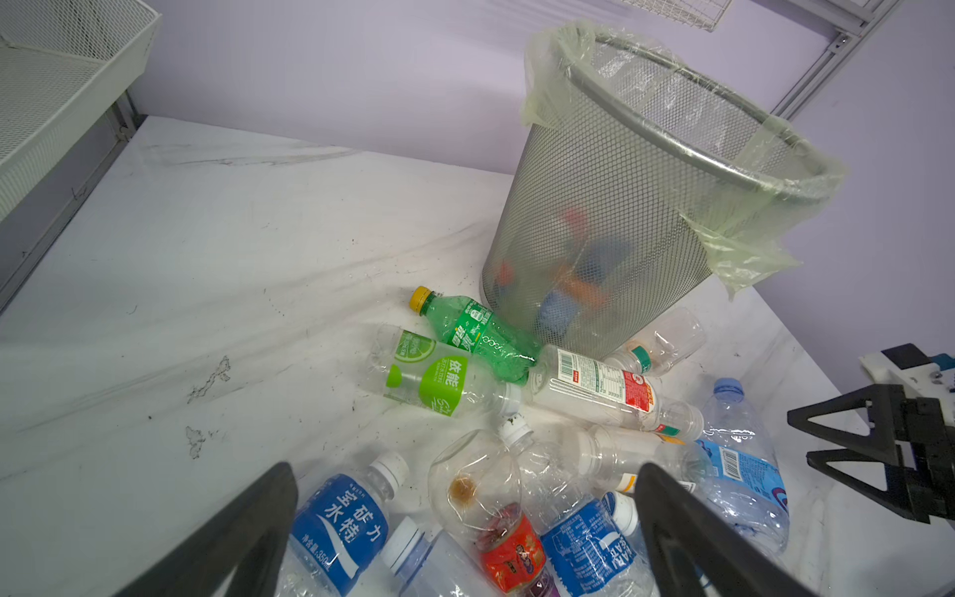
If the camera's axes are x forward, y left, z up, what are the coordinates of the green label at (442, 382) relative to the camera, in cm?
(32.3, 2.5, -7.9)
